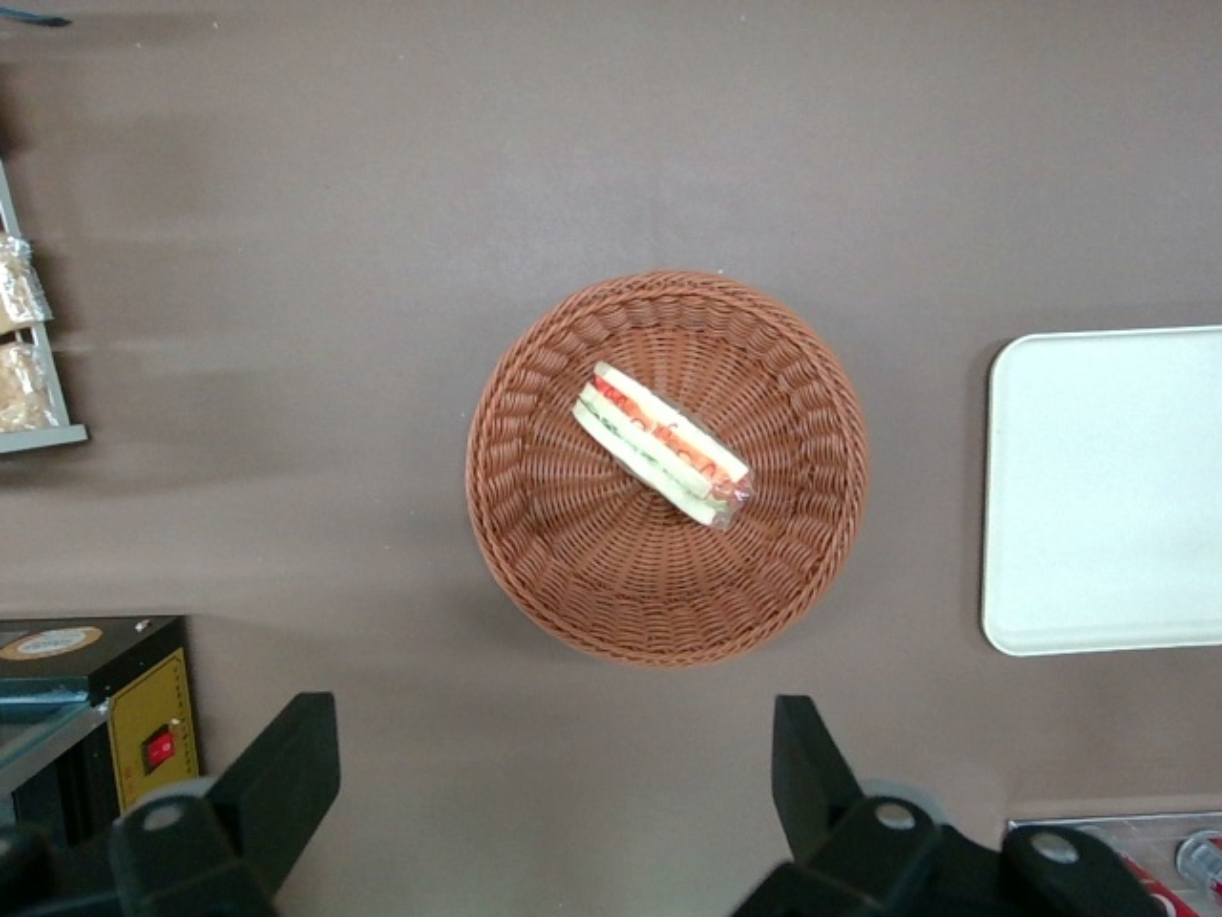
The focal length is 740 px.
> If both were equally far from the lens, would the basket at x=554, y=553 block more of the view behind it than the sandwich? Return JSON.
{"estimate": "yes"}
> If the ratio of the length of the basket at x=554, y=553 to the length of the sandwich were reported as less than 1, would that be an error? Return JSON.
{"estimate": "yes"}
